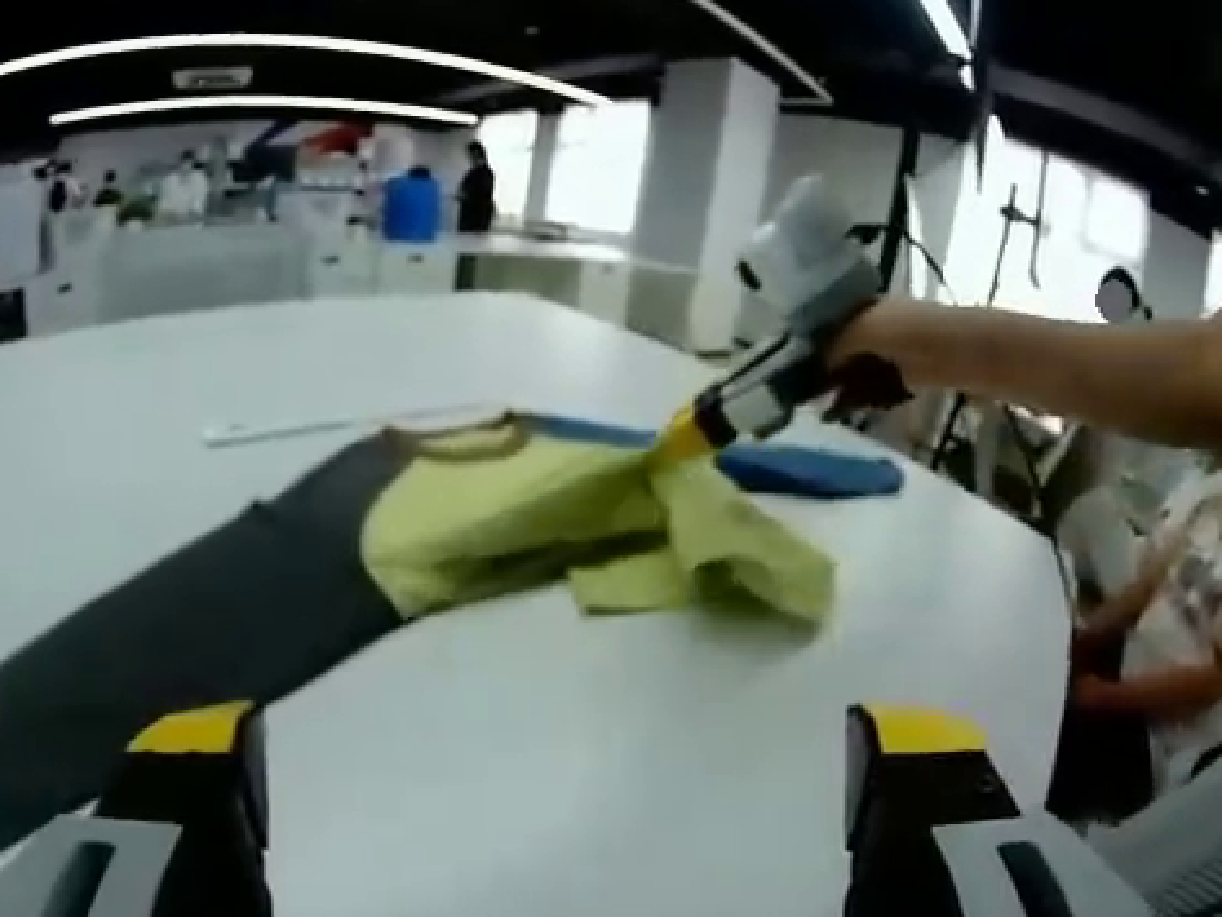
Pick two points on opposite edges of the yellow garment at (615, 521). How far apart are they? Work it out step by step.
True size ≈ 26.5 cm
Endpoints: (368, 518), (776, 523)
Size in the image = sqrt((776 - 368)^2 + (523 - 518)^2) = 408 px
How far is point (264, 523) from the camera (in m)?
0.32
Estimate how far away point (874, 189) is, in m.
3.37
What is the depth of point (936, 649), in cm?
28.5
